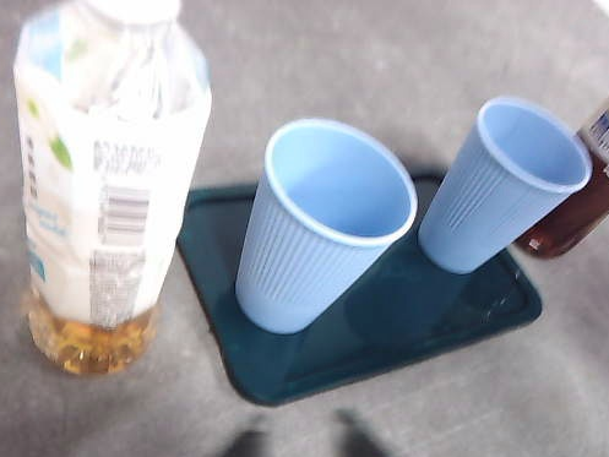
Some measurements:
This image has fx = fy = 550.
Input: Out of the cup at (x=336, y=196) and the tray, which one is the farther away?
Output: The tray is further away.
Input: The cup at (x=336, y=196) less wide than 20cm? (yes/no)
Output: Yes.
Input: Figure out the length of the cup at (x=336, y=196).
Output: Roughly 12.0cm.
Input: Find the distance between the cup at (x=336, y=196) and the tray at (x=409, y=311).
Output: ~11.3cm
